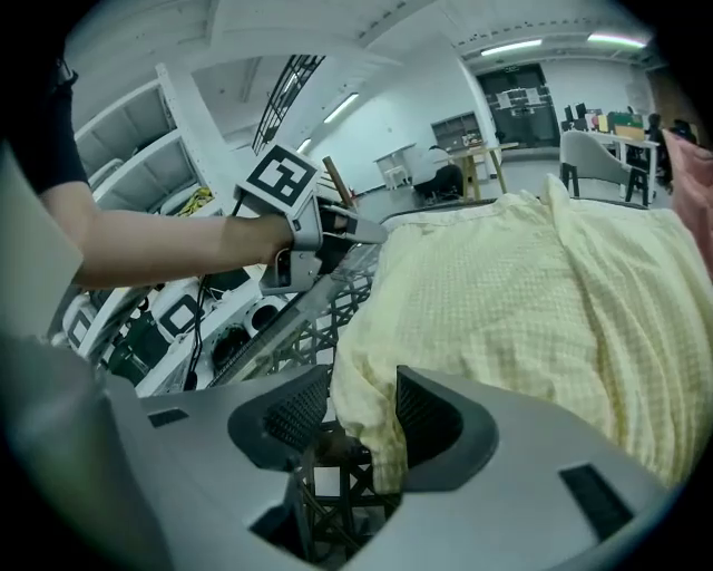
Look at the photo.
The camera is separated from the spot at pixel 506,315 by 4.0 in.
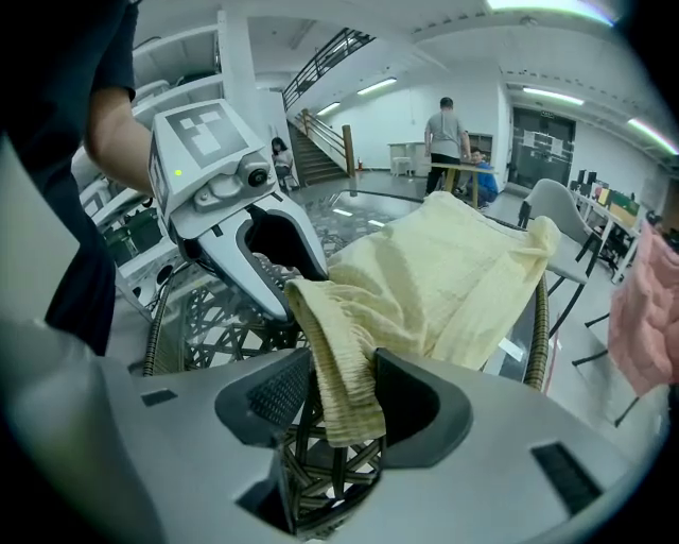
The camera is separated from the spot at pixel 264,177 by 4.7 in.
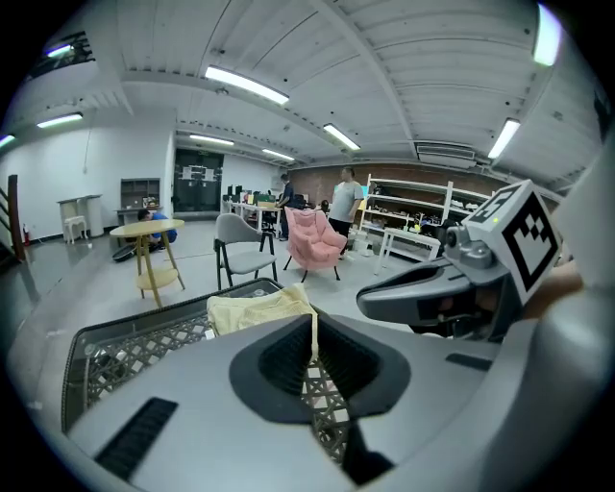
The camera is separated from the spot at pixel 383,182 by 134.6 in.
